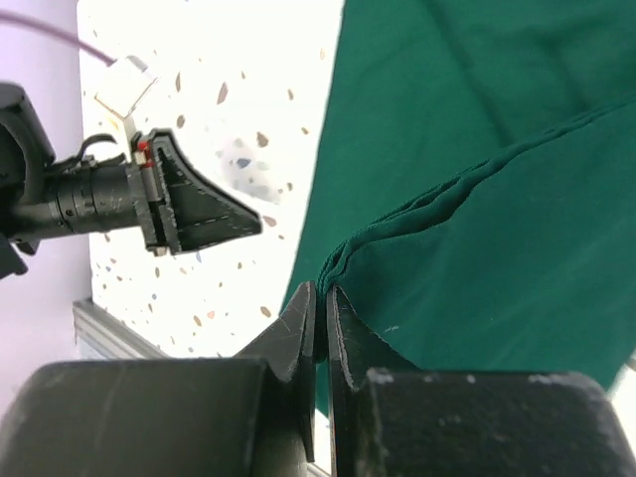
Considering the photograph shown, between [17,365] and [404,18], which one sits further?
[17,365]

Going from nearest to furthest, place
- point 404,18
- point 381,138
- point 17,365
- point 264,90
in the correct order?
point 404,18, point 381,138, point 264,90, point 17,365

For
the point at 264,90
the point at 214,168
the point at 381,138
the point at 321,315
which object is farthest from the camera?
the point at 214,168

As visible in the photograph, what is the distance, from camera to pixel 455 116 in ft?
1.02

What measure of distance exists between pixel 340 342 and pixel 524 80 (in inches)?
10.81

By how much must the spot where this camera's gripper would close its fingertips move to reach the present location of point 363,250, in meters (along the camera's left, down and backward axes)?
(-0.016, -0.016, -0.003)

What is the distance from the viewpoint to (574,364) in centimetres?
27.9

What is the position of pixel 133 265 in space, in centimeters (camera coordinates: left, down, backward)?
(30.0, 3.3, -60.5)

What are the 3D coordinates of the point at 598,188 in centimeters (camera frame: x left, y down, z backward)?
(-16.2, -3.3, -22.9)

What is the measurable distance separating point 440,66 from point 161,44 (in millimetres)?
341

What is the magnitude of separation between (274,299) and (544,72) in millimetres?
343

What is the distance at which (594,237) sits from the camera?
240 mm

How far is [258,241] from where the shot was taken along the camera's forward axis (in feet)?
1.49

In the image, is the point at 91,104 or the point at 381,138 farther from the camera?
the point at 91,104

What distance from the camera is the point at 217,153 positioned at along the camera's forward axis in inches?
17.95

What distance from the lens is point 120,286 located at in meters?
0.64

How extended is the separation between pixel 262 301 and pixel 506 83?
0.34m

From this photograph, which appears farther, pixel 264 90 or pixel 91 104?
pixel 91 104

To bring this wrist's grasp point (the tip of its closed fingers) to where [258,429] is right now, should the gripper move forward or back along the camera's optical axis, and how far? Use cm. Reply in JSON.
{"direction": "back", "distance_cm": 11.1}

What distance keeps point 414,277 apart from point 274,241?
0.27 m

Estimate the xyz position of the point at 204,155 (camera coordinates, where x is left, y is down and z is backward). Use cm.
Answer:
(14.6, -10.7, -46.8)

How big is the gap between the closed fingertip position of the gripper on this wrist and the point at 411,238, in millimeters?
50

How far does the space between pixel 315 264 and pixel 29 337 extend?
60.5 centimetres

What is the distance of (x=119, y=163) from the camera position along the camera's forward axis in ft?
1.04

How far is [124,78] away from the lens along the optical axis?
28.2cm

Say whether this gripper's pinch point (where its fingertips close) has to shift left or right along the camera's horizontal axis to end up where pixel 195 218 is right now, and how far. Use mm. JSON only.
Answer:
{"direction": "left", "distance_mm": 113}

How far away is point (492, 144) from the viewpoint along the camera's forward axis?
0.30 m
